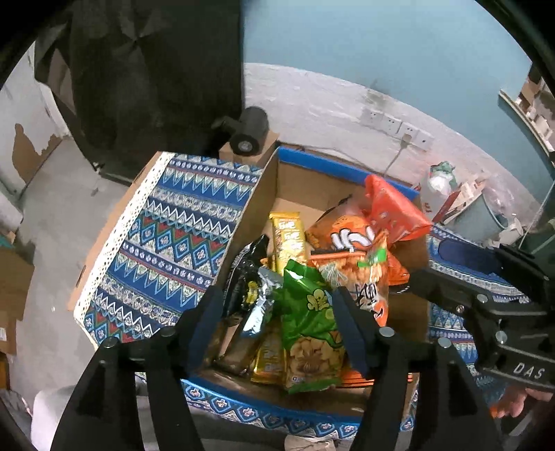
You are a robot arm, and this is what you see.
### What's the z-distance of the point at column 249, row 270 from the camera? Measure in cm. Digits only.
22.5

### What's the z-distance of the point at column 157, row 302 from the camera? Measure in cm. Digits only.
27.6

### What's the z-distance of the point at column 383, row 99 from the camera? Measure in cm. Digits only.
61.3

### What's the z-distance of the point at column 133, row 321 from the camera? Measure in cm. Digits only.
24.3

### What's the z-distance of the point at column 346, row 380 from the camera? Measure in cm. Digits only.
18.5

